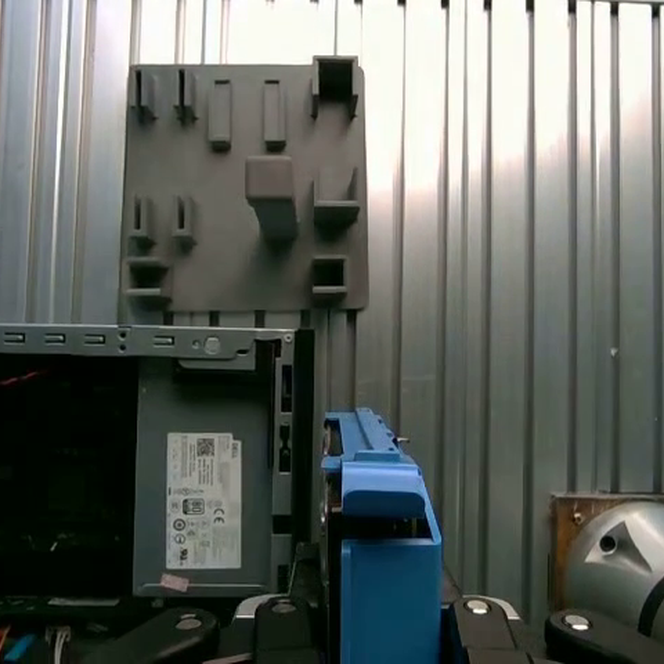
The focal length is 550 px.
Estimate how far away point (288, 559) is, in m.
0.304
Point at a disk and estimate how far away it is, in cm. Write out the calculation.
Pixel: (379, 541)
Edges: (329, 538), (441, 534)
Span in the image = √((441 - 329)² + (538 - 534)²) = 112 px
True span ≈ 2.3 cm
Distance = focal length × true span / span in the image = 550 × 2.3 / 112 = 11.3 cm
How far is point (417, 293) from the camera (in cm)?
48.4
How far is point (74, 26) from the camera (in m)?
0.480
